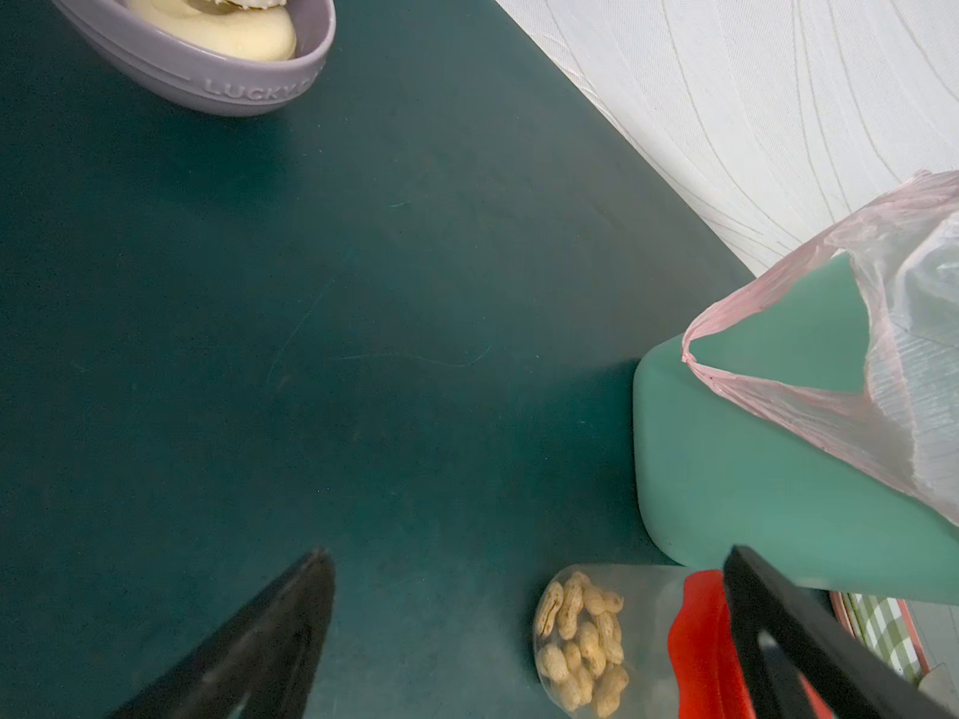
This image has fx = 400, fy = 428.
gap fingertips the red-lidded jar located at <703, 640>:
107 mm.
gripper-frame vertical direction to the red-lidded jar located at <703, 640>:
Down.
